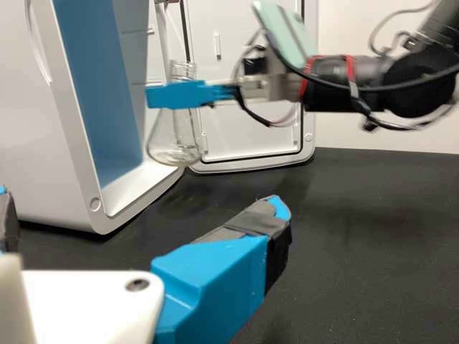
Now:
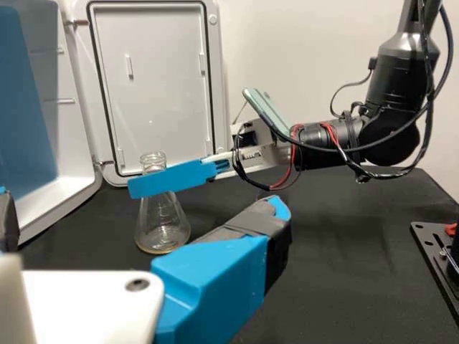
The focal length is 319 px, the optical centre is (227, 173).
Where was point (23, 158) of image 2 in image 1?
[112, 142]
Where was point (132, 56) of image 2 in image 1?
[221, 33]
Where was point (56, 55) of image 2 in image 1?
[146, 36]
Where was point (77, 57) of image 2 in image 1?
[167, 37]
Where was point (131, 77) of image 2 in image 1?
[219, 57]
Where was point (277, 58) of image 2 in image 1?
[379, 31]
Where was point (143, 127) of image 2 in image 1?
[228, 112]
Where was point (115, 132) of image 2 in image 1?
[200, 117]
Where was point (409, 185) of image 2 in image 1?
out of view
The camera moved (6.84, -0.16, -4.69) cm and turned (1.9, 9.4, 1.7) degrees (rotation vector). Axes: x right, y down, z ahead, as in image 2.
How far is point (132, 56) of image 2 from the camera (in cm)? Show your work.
In image 1: (221, 33)
Lens distortion: small
Corrected for the turn = (221, 33) rotated by (-1.9, -9.4, -1.7) degrees = (164, 44)
Parallax in x = 164 - 132 = 32 px
Pixels from centre = 164 - 227 = -63 px
Depth = (focal length × move right - pixels from centre × move ahead) / parallax = (319 × 6.84 - (-63) × (-4.69)) / 32 = (2181.96 - 295.47) / 32 = 1886.49 / 32 = 59.0 cm
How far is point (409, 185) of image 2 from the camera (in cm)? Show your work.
In image 1: out of view, so can't triangulate
Depth ≈ 62.0 cm
